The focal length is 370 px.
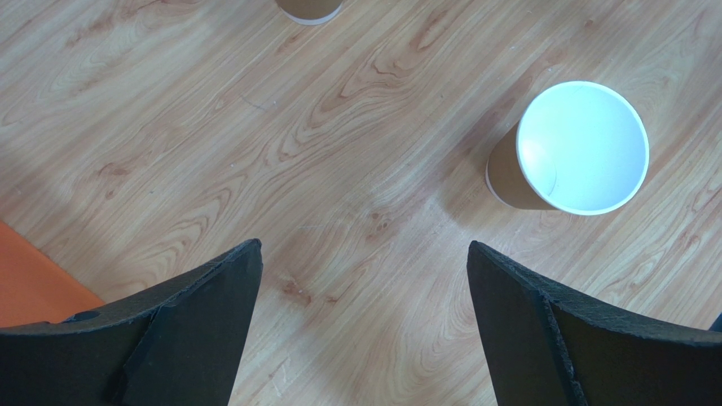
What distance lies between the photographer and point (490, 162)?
31.1 centimetres

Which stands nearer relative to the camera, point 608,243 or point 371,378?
point 371,378

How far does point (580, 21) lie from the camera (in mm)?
347

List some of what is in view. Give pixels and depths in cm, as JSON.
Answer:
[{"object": "cup", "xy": [580, 148], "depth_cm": 28.7}]

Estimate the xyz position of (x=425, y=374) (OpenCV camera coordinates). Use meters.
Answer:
(0.048, 0.138, 0.300)

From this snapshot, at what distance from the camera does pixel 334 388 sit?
0.29 metres

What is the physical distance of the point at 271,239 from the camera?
305mm

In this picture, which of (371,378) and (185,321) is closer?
(185,321)

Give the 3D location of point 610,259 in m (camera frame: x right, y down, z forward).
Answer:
(0.216, 0.047, 0.321)

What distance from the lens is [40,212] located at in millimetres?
296

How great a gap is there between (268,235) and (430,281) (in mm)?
141

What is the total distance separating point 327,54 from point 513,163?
190 millimetres

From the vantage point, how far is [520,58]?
338mm

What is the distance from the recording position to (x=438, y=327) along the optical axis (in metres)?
0.30

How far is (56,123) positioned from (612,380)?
15.80 inches

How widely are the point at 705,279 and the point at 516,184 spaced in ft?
0.75

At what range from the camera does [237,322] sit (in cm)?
11.9
